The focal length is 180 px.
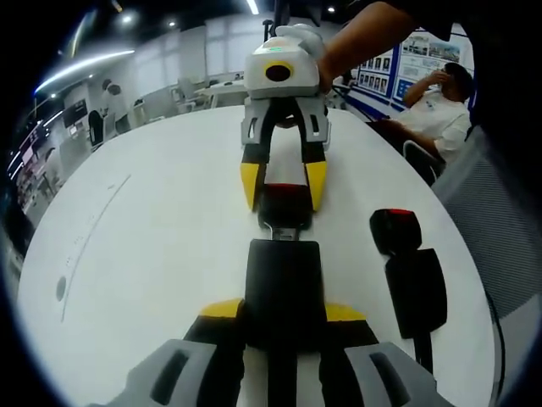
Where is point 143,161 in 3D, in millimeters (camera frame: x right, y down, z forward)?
(-292, -123, 290)

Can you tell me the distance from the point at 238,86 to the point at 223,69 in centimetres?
274.1

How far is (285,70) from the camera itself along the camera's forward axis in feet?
0.433

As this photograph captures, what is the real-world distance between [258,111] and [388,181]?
0.716ft

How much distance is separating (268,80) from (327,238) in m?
0.173

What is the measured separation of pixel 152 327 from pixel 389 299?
0.666 feet

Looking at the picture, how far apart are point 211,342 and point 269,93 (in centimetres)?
22.0

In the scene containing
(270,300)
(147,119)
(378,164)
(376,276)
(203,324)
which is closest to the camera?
(203,324)

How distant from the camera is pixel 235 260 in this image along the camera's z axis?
0.495 feet

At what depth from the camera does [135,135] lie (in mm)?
463

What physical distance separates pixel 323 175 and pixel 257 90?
0.118 meters

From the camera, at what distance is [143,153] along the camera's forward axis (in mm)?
319

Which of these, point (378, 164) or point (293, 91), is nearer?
point (293, 91)

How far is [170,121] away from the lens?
50.7cm

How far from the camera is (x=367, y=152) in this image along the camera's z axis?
312 millimetres

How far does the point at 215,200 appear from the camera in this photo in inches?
7.99

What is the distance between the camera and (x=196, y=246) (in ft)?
0.522

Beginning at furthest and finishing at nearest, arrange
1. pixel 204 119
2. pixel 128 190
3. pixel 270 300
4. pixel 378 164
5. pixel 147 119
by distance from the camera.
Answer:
pixel 147 119 > pixel 204 119 > pixel 378 164 > pixel 128 190 > pixel 270 300

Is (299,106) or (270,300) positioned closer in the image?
(270,300)

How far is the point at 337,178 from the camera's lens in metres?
0.240

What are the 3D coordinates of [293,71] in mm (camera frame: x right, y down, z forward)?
(14, -145, 133)

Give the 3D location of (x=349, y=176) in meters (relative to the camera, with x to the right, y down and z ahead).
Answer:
(0.103, -0.061, 0.244)

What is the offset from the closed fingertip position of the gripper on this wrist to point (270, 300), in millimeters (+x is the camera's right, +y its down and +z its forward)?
(-8, -11, -19)

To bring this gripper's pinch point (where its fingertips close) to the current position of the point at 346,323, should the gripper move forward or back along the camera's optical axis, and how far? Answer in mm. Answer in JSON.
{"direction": "back", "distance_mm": 37}

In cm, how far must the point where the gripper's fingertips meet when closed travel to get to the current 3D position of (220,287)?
5.4

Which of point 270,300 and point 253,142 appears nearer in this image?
point 270,300

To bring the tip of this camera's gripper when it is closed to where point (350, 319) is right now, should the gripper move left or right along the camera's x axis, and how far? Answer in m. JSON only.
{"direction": "right", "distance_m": 0.036}
